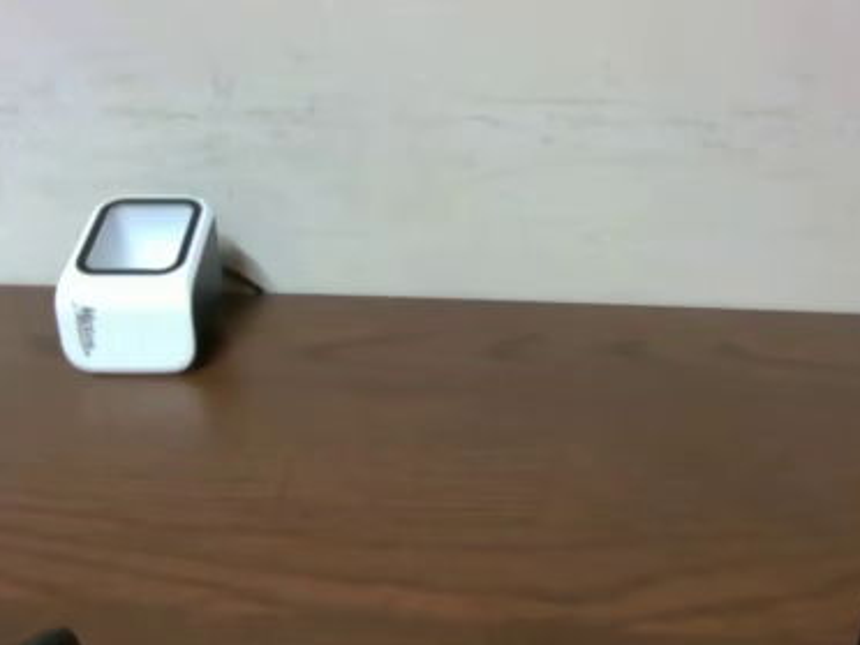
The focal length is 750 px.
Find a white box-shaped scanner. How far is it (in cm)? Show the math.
Location: (125, 287)
Opposite edges: (58, 284), (195, 284)
Size in pixels = 195 - 58 = 137 px
Actual size ≈ 8.7 cm
Depth = focal length * actual size / size in pixels = 750 * 8.7 / 137 = 47.6 cm
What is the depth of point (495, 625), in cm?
31.9
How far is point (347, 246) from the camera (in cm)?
59.7
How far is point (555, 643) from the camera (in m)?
0.310
